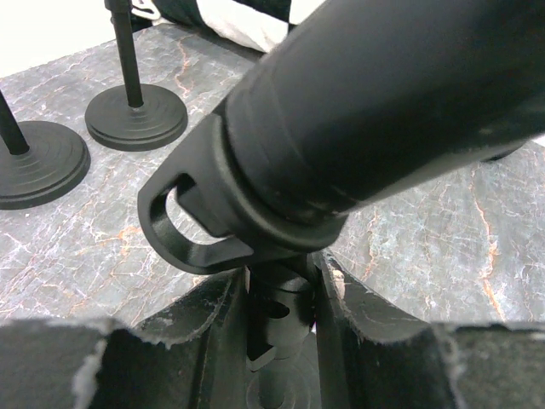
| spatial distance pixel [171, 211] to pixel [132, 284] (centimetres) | 7.8 |
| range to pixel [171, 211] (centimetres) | 35.4 |
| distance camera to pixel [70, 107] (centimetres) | 44.2 |
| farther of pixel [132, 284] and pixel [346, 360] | pixel [132, 284] |
